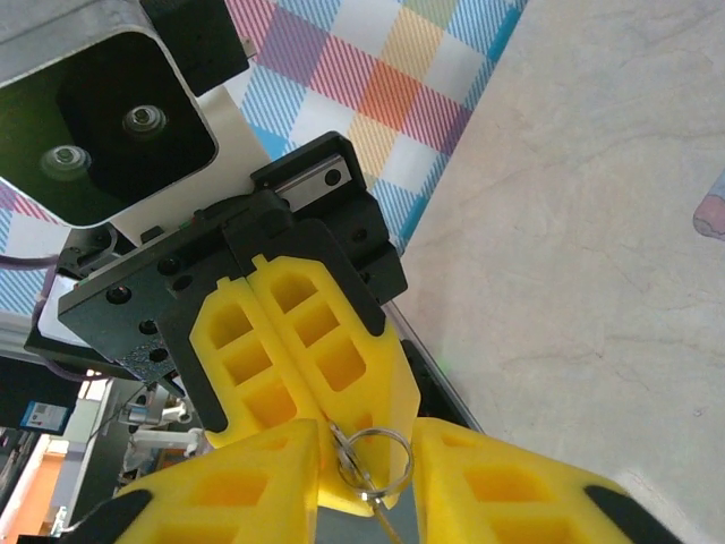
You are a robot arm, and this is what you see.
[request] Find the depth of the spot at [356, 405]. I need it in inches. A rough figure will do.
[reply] 4 in
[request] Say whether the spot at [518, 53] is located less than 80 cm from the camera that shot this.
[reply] yes
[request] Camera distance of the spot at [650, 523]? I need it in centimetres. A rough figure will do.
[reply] 6 cm
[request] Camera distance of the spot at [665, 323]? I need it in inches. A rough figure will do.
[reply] 14 in
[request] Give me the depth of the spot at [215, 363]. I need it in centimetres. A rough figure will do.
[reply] 11 cm
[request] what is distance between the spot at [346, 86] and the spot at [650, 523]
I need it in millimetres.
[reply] 757 mm
